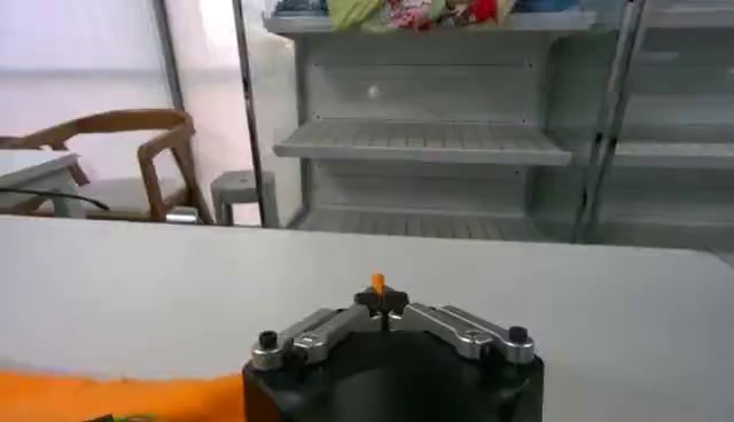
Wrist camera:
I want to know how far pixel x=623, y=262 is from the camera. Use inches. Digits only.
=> 17.2
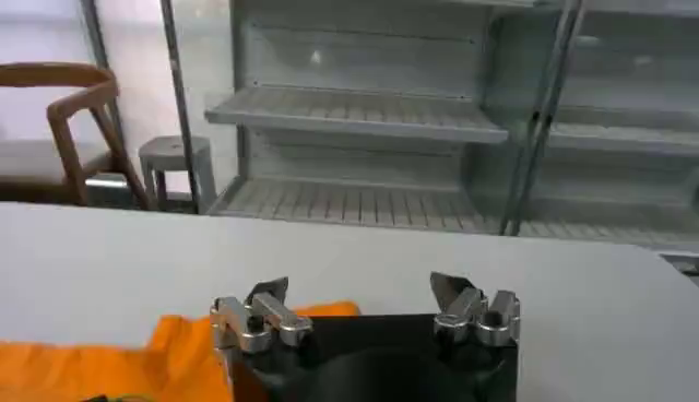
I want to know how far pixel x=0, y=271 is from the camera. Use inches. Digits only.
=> 12.8
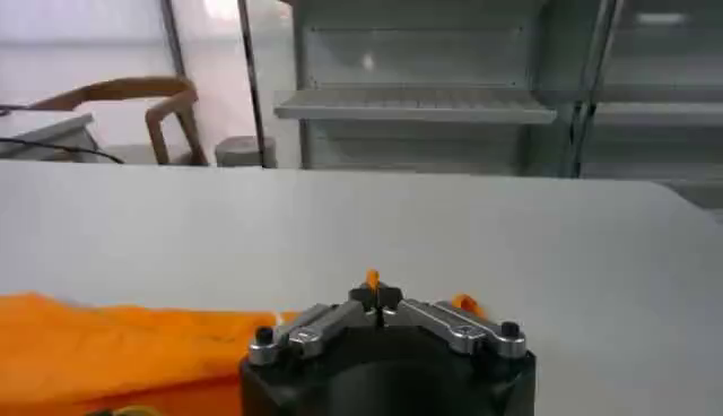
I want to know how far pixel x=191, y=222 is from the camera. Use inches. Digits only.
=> 17.5
